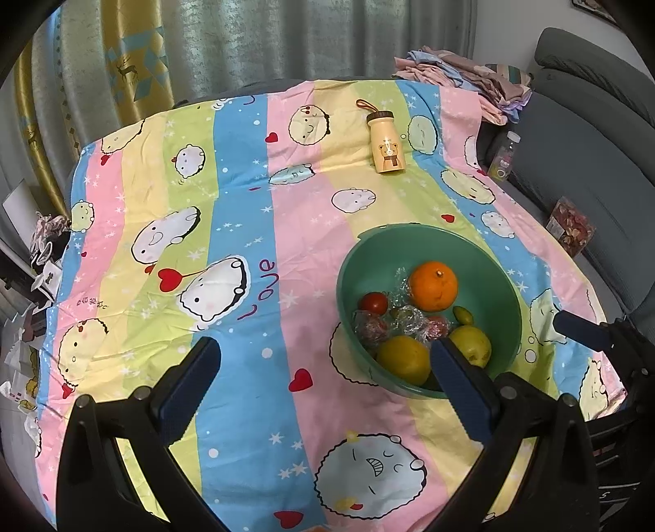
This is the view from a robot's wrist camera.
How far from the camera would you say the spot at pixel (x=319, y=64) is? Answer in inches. 29.8 in
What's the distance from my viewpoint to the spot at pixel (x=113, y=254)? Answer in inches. 15.1 in
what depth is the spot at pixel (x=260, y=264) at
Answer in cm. 36.3 cm
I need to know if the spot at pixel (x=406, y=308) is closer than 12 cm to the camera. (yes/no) No
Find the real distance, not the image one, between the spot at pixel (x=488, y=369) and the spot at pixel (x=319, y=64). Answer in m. 1.087 m
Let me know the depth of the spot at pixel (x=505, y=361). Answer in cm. 18.9 cm
